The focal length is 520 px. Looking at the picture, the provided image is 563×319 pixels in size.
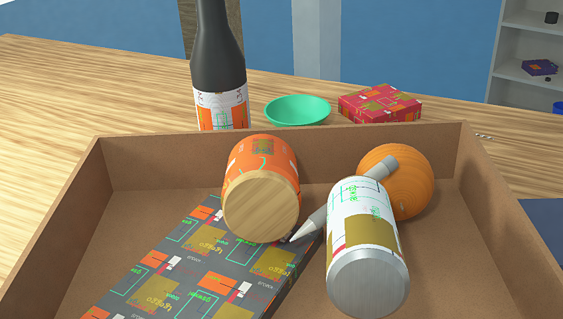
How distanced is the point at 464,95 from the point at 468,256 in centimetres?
249.3

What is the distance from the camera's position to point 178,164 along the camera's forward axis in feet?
1.886

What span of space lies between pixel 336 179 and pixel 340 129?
6.4 cm

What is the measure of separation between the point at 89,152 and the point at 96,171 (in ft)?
0.082

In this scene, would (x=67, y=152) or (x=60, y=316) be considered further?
(x=67, y=152)

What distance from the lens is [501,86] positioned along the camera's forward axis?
1.875 metres

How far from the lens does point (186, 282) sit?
444 mm

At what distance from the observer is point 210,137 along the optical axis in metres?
0.557

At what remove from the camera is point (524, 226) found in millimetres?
405

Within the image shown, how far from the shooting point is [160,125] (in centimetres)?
73.3

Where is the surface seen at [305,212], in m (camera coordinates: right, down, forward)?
(0.025, 0.056, 0.546)

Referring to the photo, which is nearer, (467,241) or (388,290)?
(388,290)

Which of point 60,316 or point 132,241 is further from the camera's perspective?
point 132,241

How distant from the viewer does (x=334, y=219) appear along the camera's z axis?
1.257 ft

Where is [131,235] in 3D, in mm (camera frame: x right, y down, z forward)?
(-153, 78, 527)

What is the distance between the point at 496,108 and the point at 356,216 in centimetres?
45.3

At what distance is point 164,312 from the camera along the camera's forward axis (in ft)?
1.370
